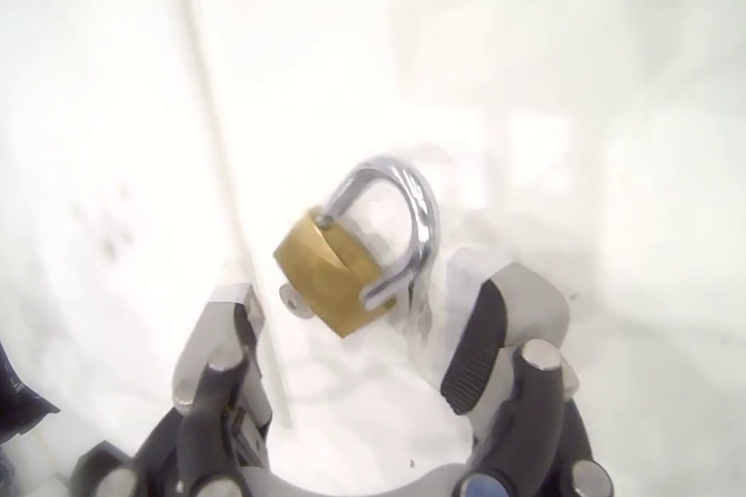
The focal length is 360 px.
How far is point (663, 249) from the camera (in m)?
0.09
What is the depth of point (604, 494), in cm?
6.4
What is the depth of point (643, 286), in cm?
9.6
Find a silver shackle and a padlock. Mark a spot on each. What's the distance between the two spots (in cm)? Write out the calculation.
Silver shackle: at (411, 270), depth ~ 12.1 cm
Padlock: at (339, 283), depth ~ 12.8 cm
Gap across the image ~ 2.6 cm
Depth gap = 12.8 - 12.1 = 0.7 cm
Straight-line distance = sqrt(gap across the image**2 + depth gap**2) = sqrt(2.6**2 + 0.7**2) = 2.7 cm
